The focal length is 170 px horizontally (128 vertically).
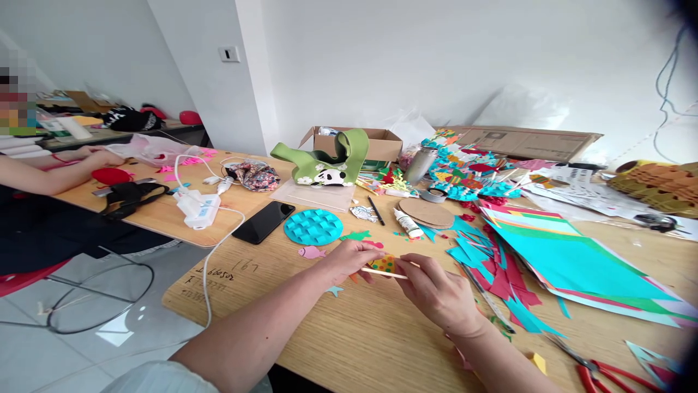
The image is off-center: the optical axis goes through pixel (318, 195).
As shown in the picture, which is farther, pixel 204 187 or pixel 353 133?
pixel 204 187

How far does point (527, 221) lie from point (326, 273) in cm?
62.3

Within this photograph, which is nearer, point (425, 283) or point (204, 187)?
point (425, 283)

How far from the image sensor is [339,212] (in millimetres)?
485

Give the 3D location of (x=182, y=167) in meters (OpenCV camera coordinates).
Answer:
(-0.593, -0.163, 0.745)

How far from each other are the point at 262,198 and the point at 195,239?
8.51 inches

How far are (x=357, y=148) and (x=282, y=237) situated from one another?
0.343 metres

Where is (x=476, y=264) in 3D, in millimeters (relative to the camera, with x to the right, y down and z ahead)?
(331, 191, 359)

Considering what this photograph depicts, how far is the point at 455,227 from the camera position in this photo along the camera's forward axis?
0.449 metres

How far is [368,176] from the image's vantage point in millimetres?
679

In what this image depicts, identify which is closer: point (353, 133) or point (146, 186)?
point (353, 133)

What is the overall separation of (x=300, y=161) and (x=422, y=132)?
2.705 ft

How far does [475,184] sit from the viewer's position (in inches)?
20.75

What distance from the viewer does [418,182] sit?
0.652 metres

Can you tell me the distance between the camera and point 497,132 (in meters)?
0.727

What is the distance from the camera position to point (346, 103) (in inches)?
48.57

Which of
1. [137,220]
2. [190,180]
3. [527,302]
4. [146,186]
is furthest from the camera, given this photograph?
[190,180]

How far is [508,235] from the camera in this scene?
41.1cm

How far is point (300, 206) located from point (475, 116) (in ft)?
3.564

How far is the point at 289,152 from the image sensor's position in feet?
1.482

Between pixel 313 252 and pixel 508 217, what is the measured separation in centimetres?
57.2

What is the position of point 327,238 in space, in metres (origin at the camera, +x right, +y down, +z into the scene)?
(0.020, 0.131, 0.390)

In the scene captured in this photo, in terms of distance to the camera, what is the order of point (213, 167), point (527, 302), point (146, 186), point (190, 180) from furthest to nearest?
point (213, 167)
point (190, 180)
point (146, 186)
point (527, 302)
